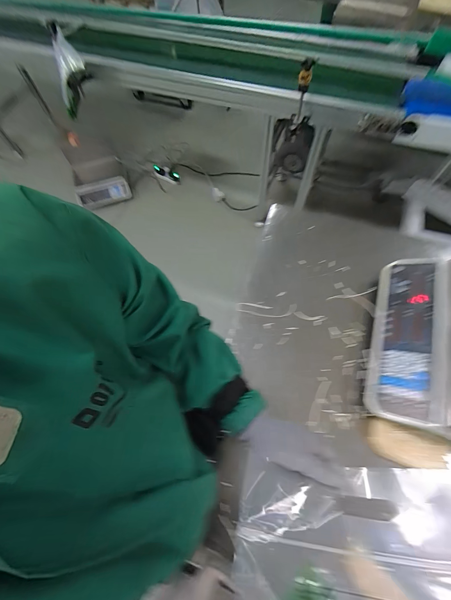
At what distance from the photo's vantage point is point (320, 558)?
283mm

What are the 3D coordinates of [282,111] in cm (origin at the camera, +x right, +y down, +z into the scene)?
(22.2, -73.2, 102.3)

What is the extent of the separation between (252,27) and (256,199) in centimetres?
76.3

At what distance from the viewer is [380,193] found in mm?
1579

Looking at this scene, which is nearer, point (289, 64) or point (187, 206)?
point (289, 64)

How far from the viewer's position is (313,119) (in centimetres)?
101.7

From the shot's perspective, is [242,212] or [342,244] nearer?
[342,244]

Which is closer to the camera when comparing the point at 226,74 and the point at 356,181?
the point at 226,74

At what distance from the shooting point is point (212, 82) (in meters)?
1.04

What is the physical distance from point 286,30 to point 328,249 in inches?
37.35

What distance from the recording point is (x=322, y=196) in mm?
1730

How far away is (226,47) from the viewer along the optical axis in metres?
1.03

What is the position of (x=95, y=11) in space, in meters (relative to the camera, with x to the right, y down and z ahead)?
(-0.502, -1.115, 1.017)

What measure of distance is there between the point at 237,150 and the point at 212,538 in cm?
178.0

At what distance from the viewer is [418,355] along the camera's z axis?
0.49 meters

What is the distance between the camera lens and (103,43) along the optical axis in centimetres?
110.3

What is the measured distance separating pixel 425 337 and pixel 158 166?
1798 millimetres

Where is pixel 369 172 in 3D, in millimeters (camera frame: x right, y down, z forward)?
(874, -779, 1604)

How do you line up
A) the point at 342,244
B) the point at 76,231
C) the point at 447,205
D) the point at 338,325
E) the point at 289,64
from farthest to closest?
1. the point at 447,205
2. the point at 289,64
3. the point at 342,244
4. the point at 338,325
5. the point at 76,231

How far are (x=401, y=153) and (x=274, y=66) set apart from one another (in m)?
0.98

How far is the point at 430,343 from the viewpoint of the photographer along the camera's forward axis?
1.598ft

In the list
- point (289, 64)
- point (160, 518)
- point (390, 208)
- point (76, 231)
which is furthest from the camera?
point (390, 208)

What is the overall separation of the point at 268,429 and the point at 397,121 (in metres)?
1.12
